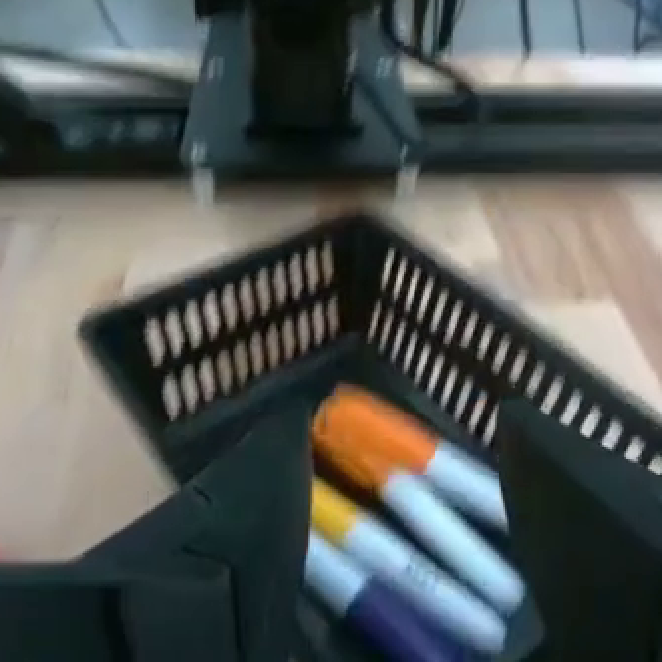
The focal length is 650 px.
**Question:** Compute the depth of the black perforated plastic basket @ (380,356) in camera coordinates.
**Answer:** 0.250 m

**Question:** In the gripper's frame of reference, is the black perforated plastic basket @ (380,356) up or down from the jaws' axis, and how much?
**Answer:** down 0.048 m

